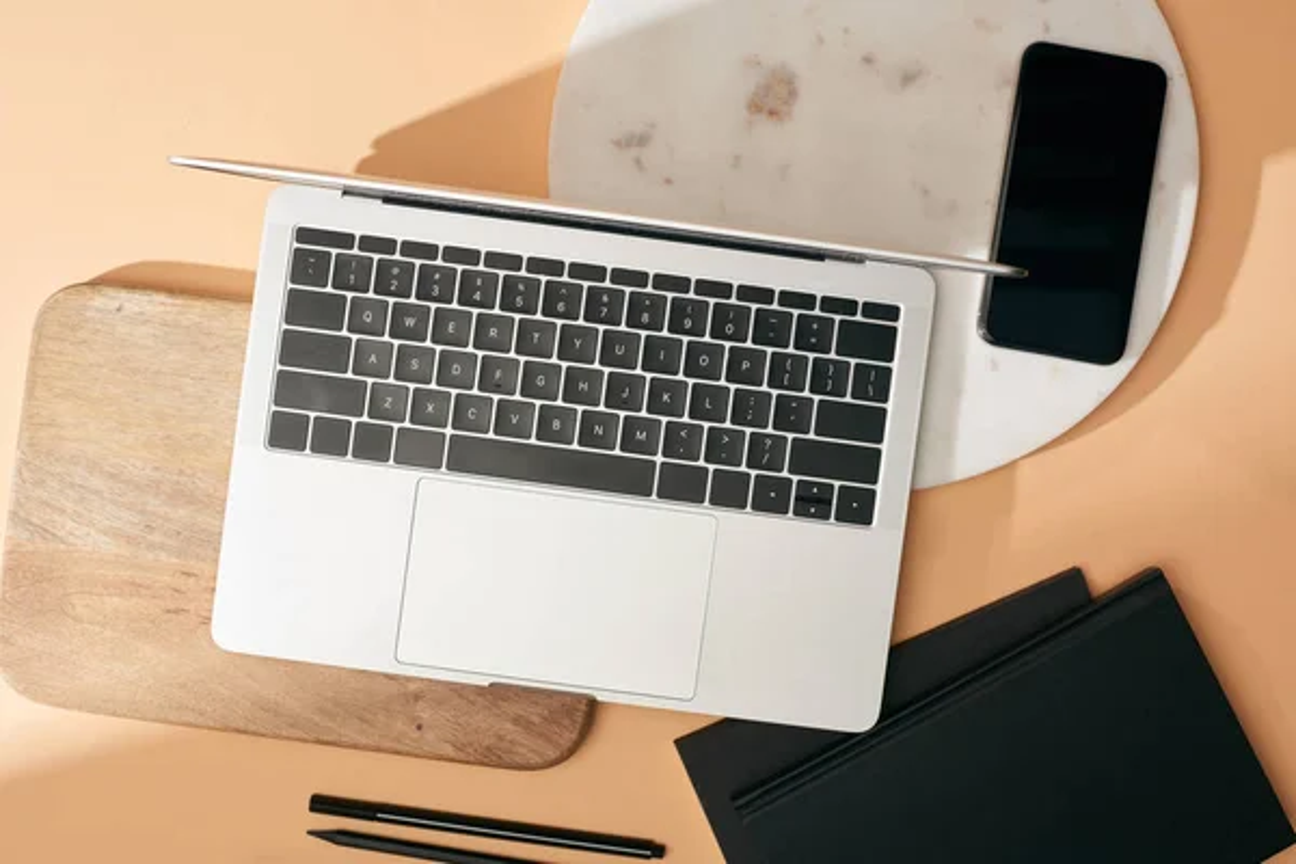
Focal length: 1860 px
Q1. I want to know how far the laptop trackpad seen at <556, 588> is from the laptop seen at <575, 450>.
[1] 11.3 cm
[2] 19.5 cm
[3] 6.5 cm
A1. [3]

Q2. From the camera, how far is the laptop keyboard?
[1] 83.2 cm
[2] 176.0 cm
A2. [1]

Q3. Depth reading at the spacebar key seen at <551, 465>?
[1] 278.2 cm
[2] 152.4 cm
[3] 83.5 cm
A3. [3]

